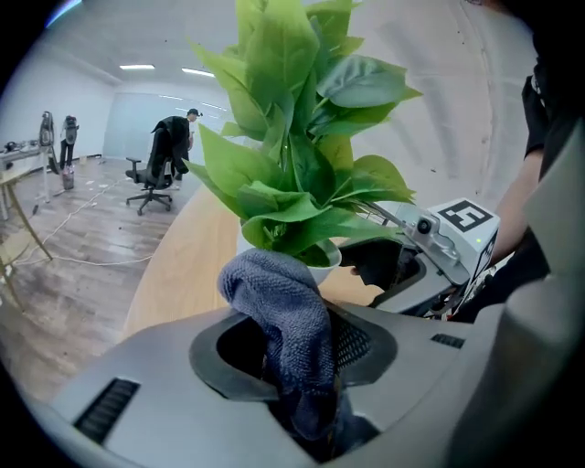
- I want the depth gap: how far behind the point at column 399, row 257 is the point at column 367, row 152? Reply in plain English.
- The distance from the camera to the point at column 367, row 152 exceeds that to the point at column 399, row 257 by 445.0 cm.
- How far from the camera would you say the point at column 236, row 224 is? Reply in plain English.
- Looking through the camera, the point at column 236, row 224 is about 33.9 cm away.
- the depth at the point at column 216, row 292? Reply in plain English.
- The camera's distance to the point at column 216, row 292 comes out to 15.9 cm.
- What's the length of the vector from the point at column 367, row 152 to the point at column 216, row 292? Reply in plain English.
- The straight-line distance between the point at column 367, row 152 and the point at column 216, row 292 is 633.3 cm.
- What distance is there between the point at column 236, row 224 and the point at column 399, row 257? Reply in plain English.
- Between the point at column 236, row 224 and the point at column 399, row 257, the distance is 34.2 cm.
